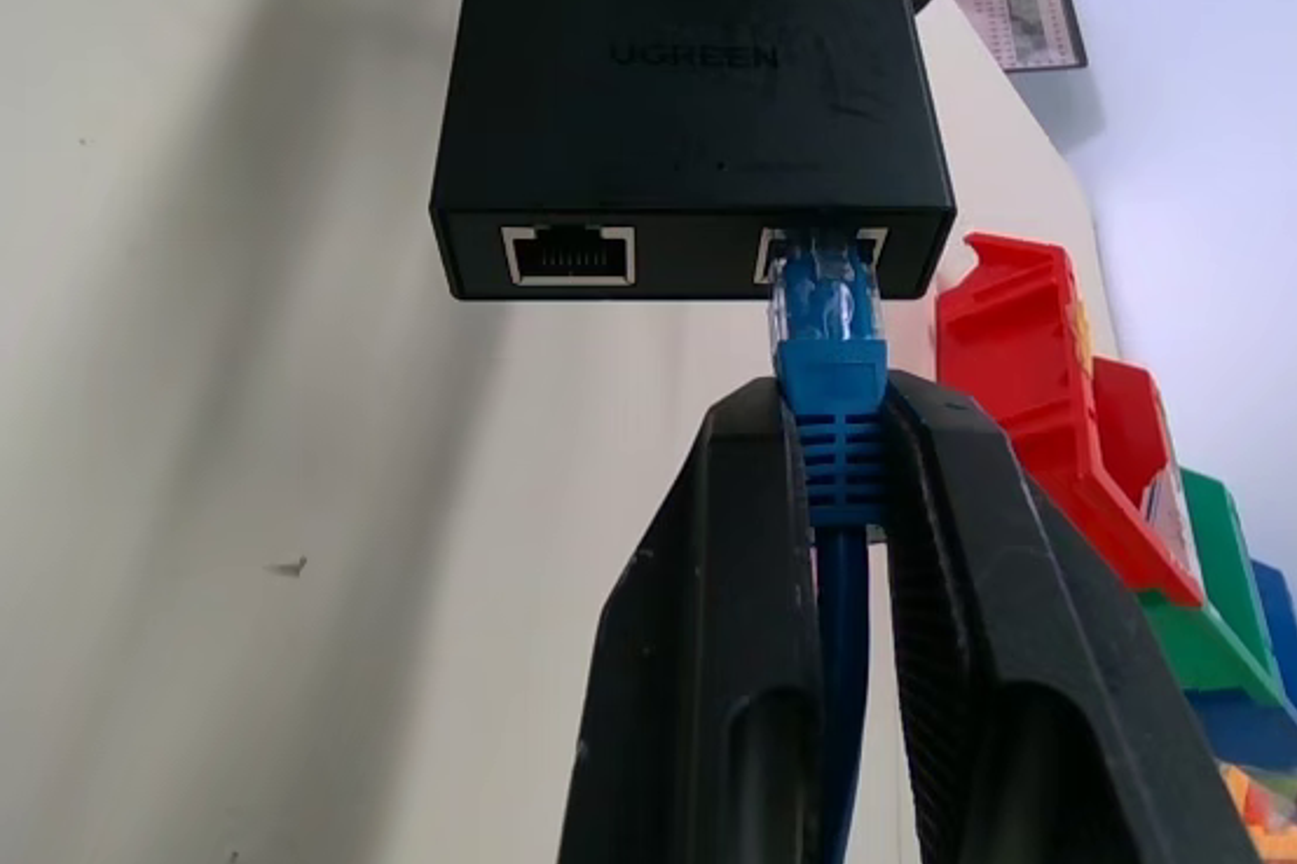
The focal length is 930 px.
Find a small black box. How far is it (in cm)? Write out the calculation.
Location: (668, 104)
Edge pixels: (445, 115), (932, 115)
Size in the image = 932 - 445 = 487 px
Real size ≈ 6.3 cm
Distance from the camera = focal length × real size / size in the image = 930 × 6.3 / 487 = 12.0 cm
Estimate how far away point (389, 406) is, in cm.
21.7
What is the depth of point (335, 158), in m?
0.230
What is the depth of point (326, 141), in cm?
23.0
